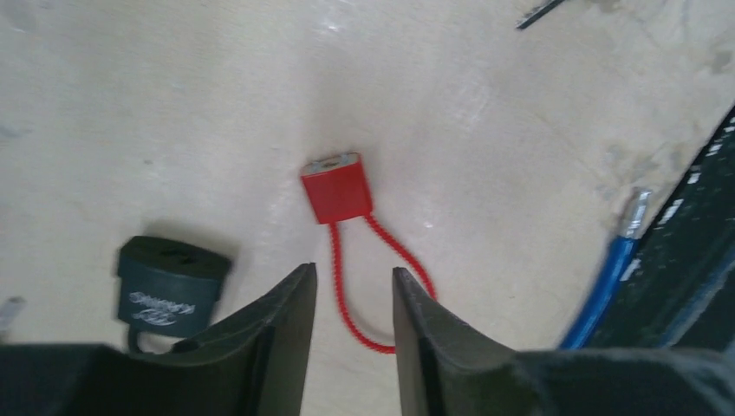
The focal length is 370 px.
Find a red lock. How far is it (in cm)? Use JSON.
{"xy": [333, 177], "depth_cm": 19.2}
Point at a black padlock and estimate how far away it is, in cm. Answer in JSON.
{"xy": [172, 273], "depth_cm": 19.6}
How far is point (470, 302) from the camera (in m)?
0.251
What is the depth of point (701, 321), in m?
0.264
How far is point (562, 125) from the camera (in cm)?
21.4
